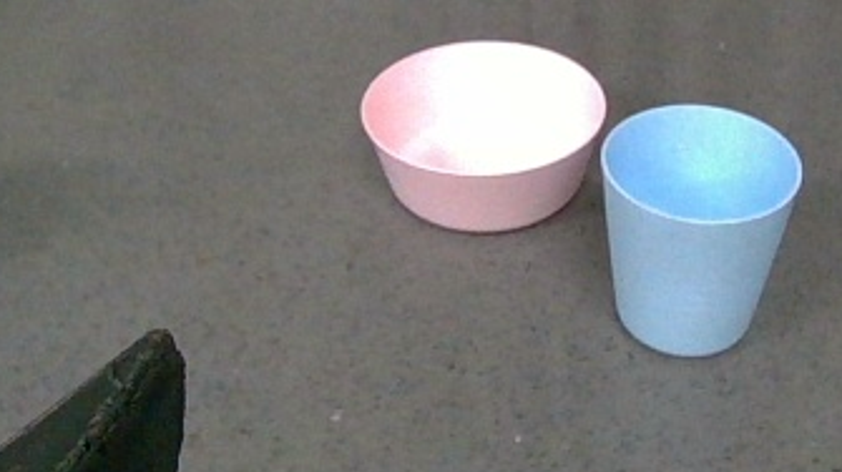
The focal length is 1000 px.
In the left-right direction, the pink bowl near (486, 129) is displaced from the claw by 2 cm to the left.
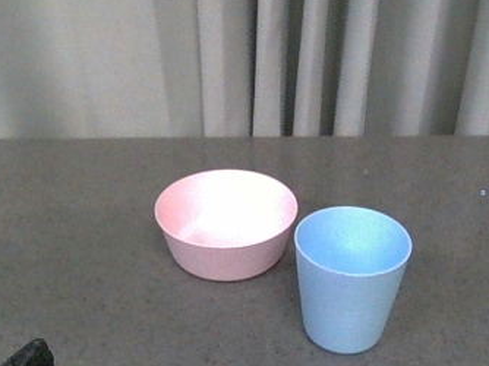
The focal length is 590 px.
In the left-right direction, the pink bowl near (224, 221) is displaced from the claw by 3 cm to the left.
